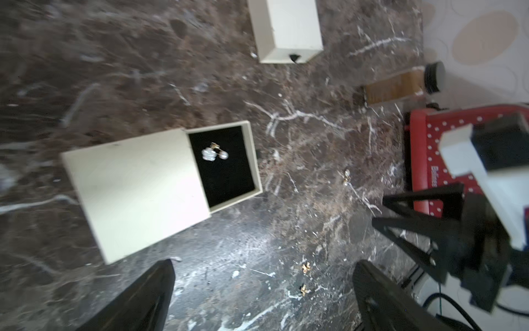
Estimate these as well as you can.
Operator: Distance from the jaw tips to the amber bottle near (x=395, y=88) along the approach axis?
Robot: about 10.5 inches
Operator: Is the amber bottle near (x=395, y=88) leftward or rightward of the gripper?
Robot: right
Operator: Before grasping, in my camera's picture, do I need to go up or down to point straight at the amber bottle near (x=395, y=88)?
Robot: up
